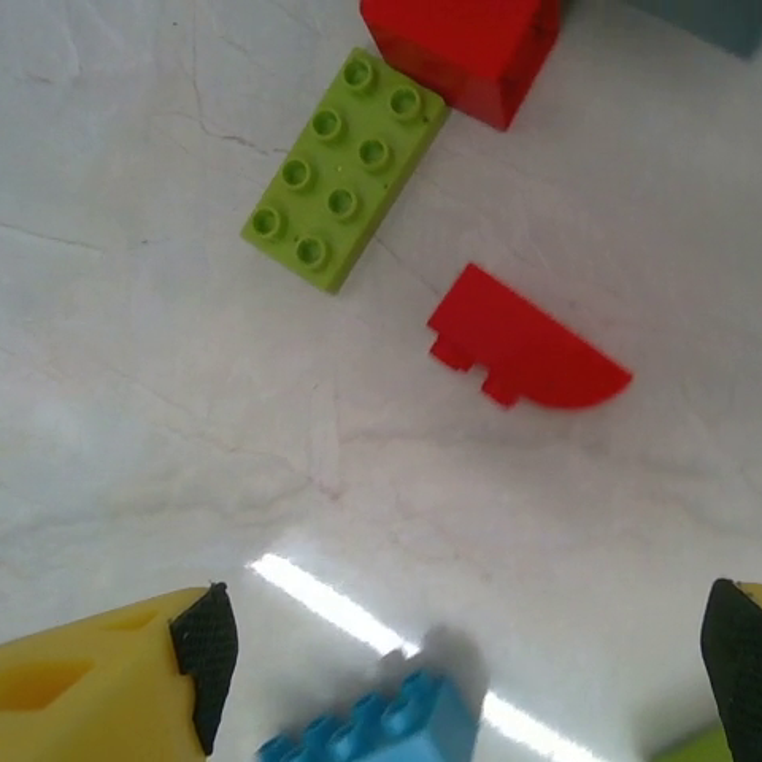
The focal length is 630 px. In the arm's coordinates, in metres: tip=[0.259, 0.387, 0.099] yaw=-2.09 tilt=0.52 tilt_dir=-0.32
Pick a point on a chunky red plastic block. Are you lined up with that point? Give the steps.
Chunky red plastic block: at (457, 48)
Where the gripper would land: (501, 521)
Offset right in the picture ≈ -0.006 m
Offset up in the picture ≈ 0.119 m
Picture right, in the arm's axes = (cos(yaw), sin(yaw)) = (cos(-2.09), sin(-2.09)) = (-0.496, -0.868)
Picture up, in the arm's axes = (-sin(yaw), cos(yaw)) = (0.868, -0.496)
Move = offset right × picture right + offset up × picture up = -0.006 × (-0.496, -0.868) + 0.119 × (0.868, -0.496) = (0.106, -0.054) m
Goal = tip + move = (0.259, 0.387) + (0.106, -0.054) = (0.365, 0.333) m
Length of the move = √(0.106² + (-0.054)²) = 0.119 m
Lined up (within 0.02 m)? 0.119 ≥ 0.02, so no
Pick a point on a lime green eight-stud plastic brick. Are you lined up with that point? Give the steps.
Lime green eight-stud plastic brick: at (346, 167)
Where the gripper would land: (501, 521)
Offset right in the picture ≈ -0.040 m
Offset up in the picture ≈ 0.100 m
Picture right, in the arm's axes = (cos(yaw), sin(yaw)) = (cos(-2.09), sin(-2.09)) = (-0.496, -0.868)
Picture up, in the arm's axes = (-sin(yaw), cos(yaw)) = (0.868, -0.496)
Move = offset right × picture right + offset up × picture up = -0.040 × (-0.496, -0.868) + 0.100 × (0.868, -0.496) = (0.107, -0.015) m
Goal = tip + move = (0.259, 0.387) + (0.107, -0.015) = (0.366, 0.372) m
Length of the move = √(0.107² + (-0.015)²) = 0.108 m
Lined up (within 0.02 m)? 0.108 ≥ 0.02, so no
